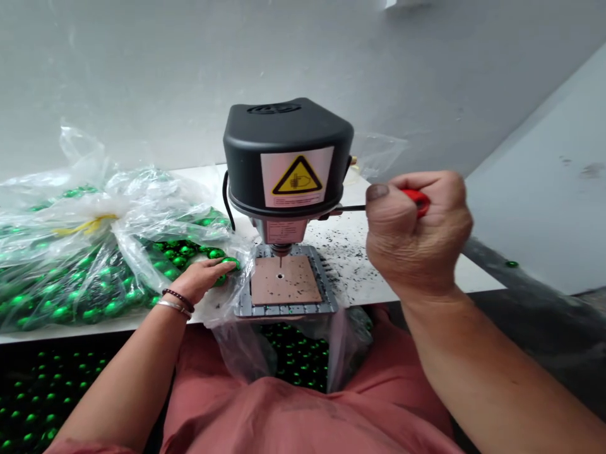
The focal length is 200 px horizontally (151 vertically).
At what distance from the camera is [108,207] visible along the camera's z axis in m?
0.288

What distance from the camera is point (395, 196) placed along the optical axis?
0.141 metres

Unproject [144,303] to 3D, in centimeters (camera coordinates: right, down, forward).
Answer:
(-26.0, 17.0, 27.3)

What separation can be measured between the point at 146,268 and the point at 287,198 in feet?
1.024

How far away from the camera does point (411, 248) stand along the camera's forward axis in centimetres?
14.9

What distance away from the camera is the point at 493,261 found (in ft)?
4.681

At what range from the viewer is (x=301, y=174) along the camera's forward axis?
0.116m

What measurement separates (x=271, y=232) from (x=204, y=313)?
0.847 feet

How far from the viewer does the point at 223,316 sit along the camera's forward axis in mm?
288

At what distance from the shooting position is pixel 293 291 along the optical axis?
33.5 cm

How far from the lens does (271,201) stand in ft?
0.420

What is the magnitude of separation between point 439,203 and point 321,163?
0.082 meters

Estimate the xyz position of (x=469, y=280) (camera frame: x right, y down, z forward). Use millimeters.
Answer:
(280, 125, 437)

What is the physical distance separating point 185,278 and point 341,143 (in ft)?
0.950

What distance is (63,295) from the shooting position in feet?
0.735

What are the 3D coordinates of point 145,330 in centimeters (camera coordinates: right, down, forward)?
(-18.5, 16.5, 19.5)
